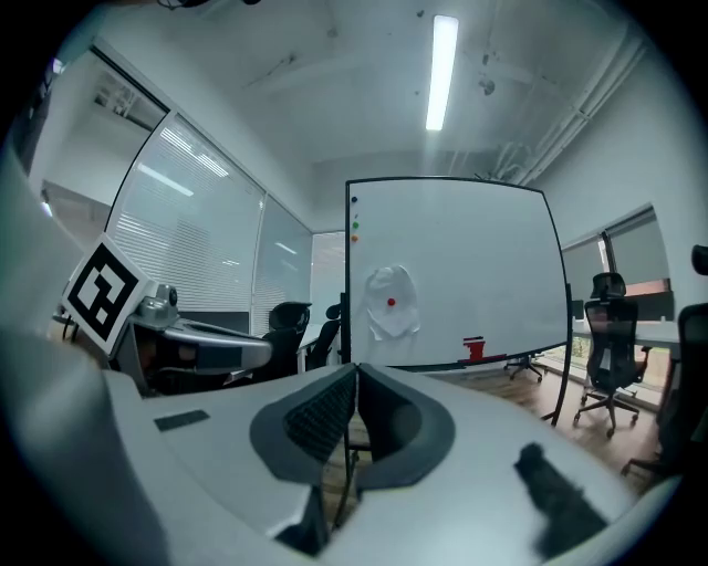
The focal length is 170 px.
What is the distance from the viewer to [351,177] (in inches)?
108.67

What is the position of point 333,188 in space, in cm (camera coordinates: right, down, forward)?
(-43.7, -174.5, 284.6)

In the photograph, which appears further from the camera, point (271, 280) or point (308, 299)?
point (308, 299)

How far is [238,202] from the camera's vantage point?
1358mm

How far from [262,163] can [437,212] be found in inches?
81.90

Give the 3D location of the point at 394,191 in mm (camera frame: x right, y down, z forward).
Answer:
(181, -439, 741)

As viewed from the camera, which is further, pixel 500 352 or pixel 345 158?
pixel 345 158

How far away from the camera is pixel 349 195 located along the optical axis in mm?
776

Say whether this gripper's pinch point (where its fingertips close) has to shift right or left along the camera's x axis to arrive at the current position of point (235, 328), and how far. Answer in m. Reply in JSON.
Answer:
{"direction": "left", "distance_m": 1.136}

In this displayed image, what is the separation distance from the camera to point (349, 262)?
0.730 meters

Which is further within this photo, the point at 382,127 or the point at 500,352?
the point at 382,127

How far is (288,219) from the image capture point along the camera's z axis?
7.292ft

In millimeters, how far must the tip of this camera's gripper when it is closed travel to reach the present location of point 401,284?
605

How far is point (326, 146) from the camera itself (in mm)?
2323

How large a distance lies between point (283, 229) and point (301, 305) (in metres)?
1.656

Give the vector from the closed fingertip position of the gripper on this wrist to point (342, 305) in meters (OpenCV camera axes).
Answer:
(-0.055, 0.047, 0.596)

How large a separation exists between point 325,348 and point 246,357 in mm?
1616

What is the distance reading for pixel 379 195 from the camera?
750mm

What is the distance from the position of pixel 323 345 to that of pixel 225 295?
103.6 cm

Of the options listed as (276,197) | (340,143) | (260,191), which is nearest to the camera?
(260,191)

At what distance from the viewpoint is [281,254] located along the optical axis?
2.091m

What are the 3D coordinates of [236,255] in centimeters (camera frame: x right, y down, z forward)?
(-115.6, -25.2, 138.4)

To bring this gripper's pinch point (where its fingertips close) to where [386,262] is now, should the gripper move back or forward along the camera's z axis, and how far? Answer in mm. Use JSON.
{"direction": "forward", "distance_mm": 596}

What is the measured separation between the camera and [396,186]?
0.743 m

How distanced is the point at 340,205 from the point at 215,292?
237.2cm

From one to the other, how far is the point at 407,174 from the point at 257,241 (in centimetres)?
257.9

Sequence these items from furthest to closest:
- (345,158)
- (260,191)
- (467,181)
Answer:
1. (345,158)
2. (260,191)
3. (467,181)
